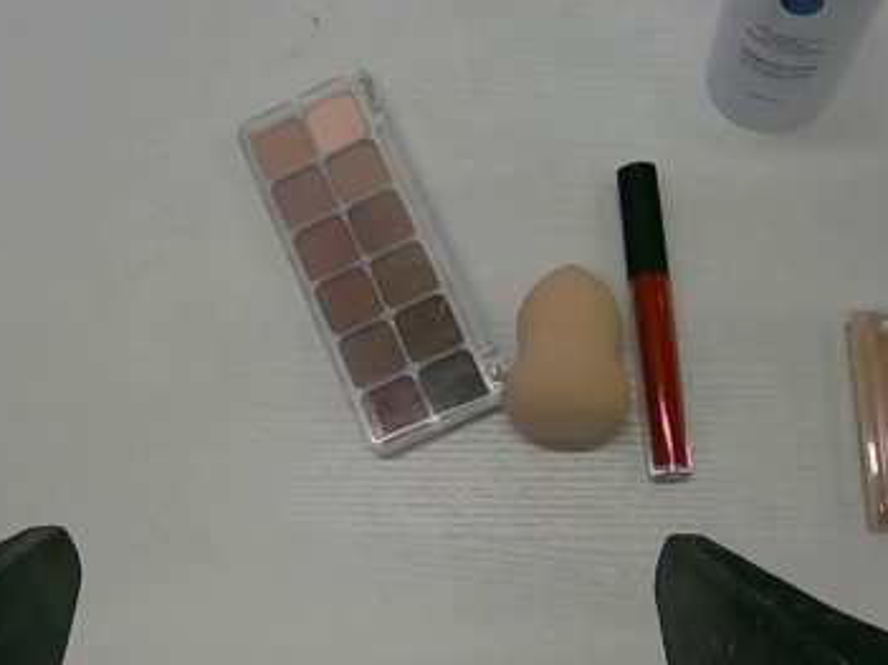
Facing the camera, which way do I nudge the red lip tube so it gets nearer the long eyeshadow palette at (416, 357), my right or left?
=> right
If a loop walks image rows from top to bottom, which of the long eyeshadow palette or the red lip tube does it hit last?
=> the long eyeshadow palette
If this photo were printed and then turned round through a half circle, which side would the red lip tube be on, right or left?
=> left
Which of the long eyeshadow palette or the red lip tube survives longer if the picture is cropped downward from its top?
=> the long eyeshadow palette
